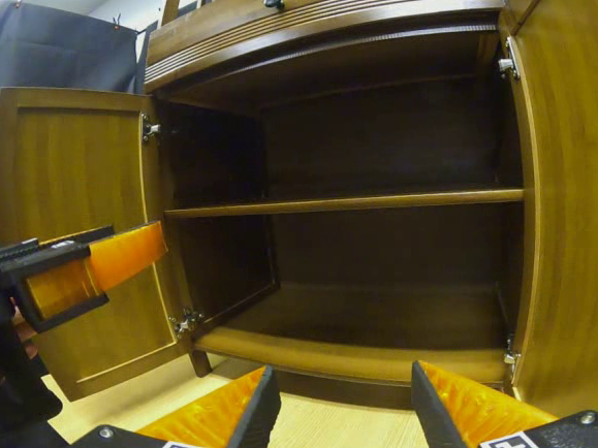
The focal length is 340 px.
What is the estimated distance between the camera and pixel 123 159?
1.621 ft

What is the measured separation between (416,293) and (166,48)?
0.758 m

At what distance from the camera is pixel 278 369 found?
48.6 centimetres

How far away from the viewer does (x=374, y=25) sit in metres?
0.318

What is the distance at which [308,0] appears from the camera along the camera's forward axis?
0.351m

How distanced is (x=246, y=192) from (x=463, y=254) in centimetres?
51.1

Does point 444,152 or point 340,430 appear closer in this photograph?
point 340,430

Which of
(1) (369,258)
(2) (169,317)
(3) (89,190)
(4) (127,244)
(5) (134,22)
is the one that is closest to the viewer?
(4) (127,244)

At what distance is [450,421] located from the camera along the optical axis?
8.9 cm

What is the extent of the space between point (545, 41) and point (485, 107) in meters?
0.444

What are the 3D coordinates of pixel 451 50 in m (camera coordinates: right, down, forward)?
(0.199, -0.266, 0.351)

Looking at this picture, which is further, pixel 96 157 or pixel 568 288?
pixel 96 157

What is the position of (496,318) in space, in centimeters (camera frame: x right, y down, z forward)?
(34.2, 19.4, 48.6)

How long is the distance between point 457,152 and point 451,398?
59.6cm

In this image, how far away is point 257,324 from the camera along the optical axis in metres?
0.644

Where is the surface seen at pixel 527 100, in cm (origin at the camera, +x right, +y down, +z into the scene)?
(19.4, -12.1, 21.6)

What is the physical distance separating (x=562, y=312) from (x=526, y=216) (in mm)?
121

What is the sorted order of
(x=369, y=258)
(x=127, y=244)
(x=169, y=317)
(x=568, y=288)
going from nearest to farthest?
(x=568, y=288)
(x=127, y=244)
(x=169, y=317)
(x=369, y=258)

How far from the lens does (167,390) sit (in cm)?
56.0

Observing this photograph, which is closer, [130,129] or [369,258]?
[130,129]

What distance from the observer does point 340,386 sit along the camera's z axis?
0.542 m

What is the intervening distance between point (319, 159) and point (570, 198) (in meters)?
0.608

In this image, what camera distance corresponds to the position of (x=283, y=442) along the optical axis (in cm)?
40.1
